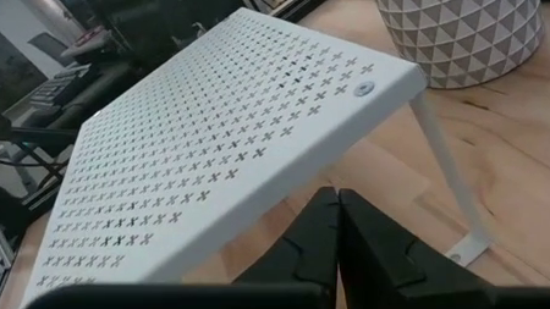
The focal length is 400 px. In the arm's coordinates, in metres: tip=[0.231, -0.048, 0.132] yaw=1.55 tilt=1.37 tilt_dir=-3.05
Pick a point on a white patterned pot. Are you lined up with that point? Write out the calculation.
White patterned pot: at (458, 1)
Spot straight below the gripper: below the picture
Offset right in the picture ≈ 0.094 m
Offset up in the picture ≈ 0.235 m
Picture right, in the arm's axes = (cos(yaw), sin(yaw)) = (cos(1.55), sin(1.55)) = (0.021, 1.000)
Picture up, in the arm's axes = (-sin(yaw), cos(yaw)) = (-1.000, 0.021)
Move = offset right × picture right + offset up × picture up = 0.094 × (0.021, 1.000) + 0.235 × (-1.000, 0.021) = (-0.233, 0.099) m
Goal = tip + move = (0.231, -0.048) + (-0.233, 0.099) = (-0.002, 0.051) m
Length of the move = √((-0.233)² + 0.099²) = 0.253 m
Lined up (within 0.02 m)? 0.253 ≥ 0.02, so no
